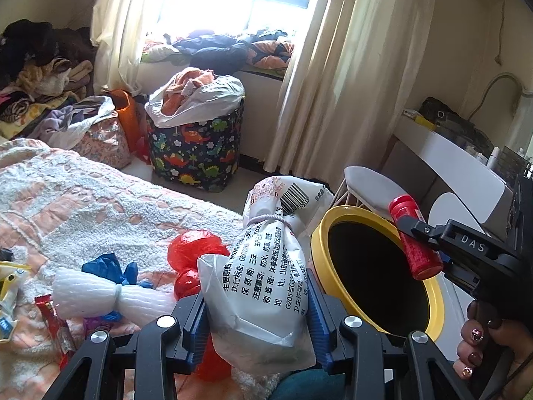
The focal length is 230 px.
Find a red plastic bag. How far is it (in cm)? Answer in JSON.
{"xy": [189, 246], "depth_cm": 20.9}
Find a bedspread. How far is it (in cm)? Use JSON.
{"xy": [64, 209], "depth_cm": 24.9}
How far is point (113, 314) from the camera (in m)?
0.17
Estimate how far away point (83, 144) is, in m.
0.90
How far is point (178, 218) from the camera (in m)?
0.32
